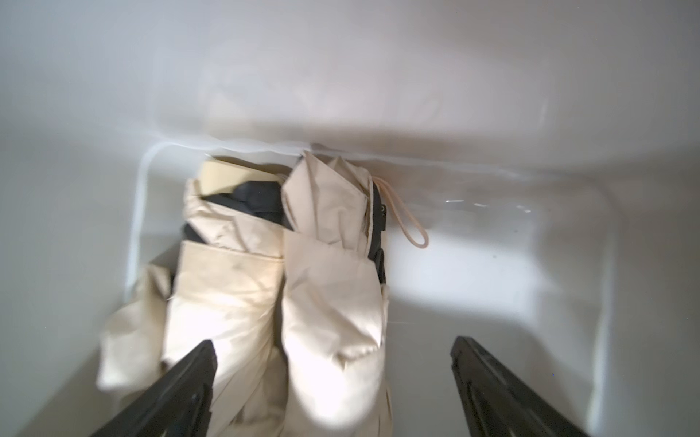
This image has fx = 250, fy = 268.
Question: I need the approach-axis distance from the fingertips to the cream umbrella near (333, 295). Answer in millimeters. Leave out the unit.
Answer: 28

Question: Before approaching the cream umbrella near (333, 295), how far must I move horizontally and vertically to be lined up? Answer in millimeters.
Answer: 4 to the left; 3 up

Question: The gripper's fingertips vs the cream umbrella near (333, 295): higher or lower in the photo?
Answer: lower

